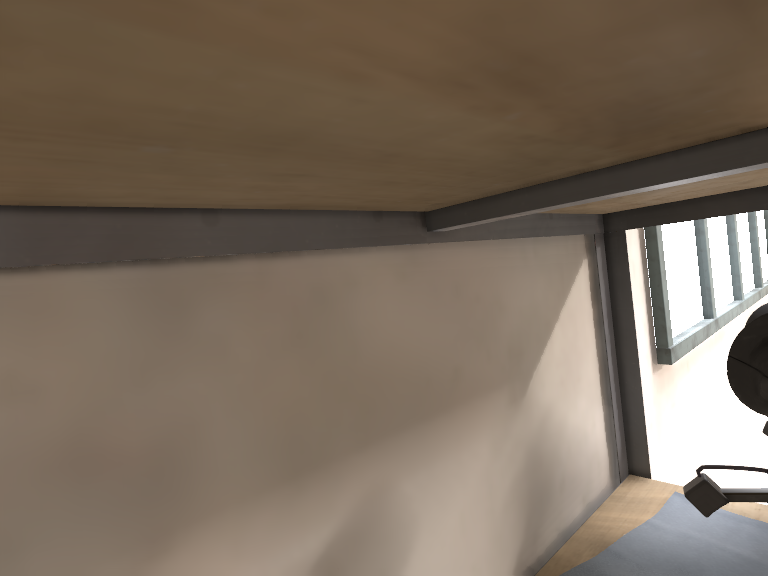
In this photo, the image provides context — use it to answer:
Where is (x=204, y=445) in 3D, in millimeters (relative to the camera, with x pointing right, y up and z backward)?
(-127, -112, -322)

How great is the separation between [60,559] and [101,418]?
0.080 metres

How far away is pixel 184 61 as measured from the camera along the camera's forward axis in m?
0.117

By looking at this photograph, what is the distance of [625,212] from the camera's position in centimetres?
75.5

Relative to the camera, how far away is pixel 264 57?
0.120 metres

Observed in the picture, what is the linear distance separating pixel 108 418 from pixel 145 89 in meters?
0.231

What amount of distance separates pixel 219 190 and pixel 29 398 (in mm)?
159

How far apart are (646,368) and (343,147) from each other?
3.080 ft

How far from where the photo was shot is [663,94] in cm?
18.8

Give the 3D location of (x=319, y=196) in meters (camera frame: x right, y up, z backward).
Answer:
(-0.046, 0.065, -0.321)

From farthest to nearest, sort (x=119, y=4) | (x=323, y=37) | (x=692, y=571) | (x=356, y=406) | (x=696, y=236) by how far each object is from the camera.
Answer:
1. (x=696, y=236)
2. (x=692, y=571)
3. (x=356, y=406)
4. (x=323, y=37)
5. (x=119, y=4)

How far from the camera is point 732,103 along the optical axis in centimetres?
21.3

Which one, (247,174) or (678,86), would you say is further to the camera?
(247,174)

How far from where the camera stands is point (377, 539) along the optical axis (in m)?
0.423

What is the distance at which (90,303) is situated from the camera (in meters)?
0.280

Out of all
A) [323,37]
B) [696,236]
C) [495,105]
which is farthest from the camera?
[696,236]

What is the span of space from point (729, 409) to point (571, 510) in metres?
1.063

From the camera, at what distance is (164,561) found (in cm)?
30.0

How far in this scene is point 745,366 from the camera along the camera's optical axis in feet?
1.181

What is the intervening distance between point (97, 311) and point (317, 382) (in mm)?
174

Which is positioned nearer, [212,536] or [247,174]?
[247,174]

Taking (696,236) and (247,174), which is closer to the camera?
(247,174)

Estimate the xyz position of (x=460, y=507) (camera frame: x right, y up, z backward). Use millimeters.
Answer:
(85, -245, -506)
